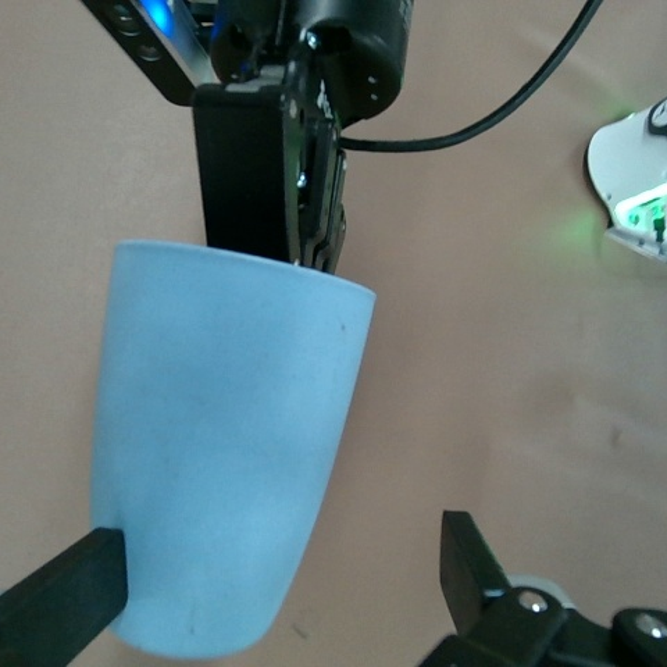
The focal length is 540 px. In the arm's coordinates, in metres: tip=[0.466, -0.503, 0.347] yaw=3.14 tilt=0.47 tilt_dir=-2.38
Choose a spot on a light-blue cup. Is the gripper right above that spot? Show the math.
Light-blue cup: at (232, 350)
Where the gripper would land: (281, 543)
Error right in the picture: about -0.025 m
Error up in the picture: about 0.049 m
Picture right, in the arm's axes = (cos(yaw), sin(yaw)) = (cos(3.14), sin(3.14)) = (-1.000, 0.002)
Picture up, in the arm's axes = (-sin(yaw), cos(yaw)) = (-0.002, -1.000)
Move = error right * picture right + error up * picture up = -0.025 * (-1.000, 0.002) + 0.049 * (-0.002, -1.000) = (0.025, -0.049) m
Goal = tip + move = (0.466, -0.503) + (0.025, -0.049) = (0.491, -0.552) m
Distance to move = sqrt(0.025^2 + (-0.049)^2) = 0.055 m
Lined up (within 0.02 m)? 0.055 >= 0.02, so no
